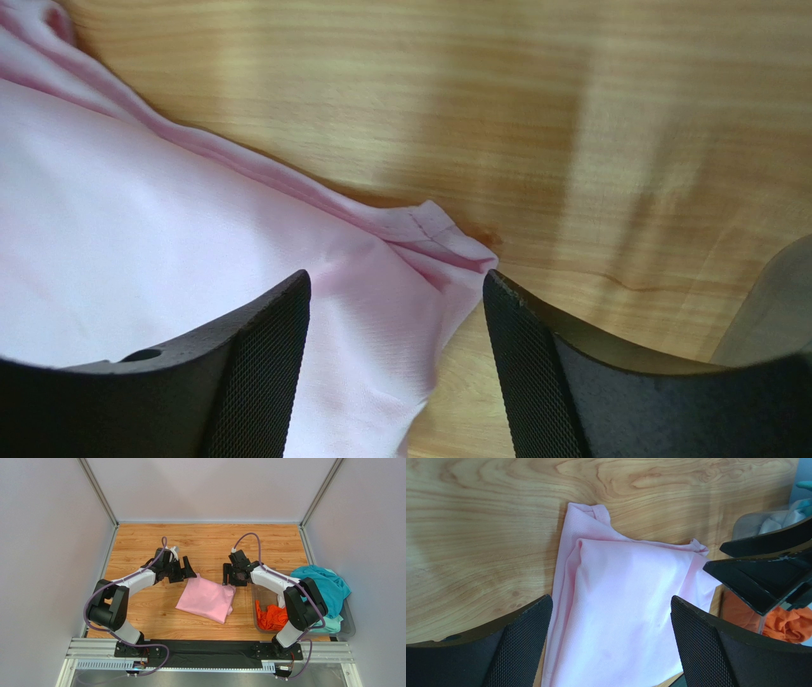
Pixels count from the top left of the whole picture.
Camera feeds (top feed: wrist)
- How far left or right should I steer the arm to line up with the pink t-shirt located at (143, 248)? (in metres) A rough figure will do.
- Roughly 0.12 metres left for the pink t-shirt located at (143, 248).
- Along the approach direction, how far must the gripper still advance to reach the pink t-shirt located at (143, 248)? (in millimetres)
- I'd say 28 millimetres.
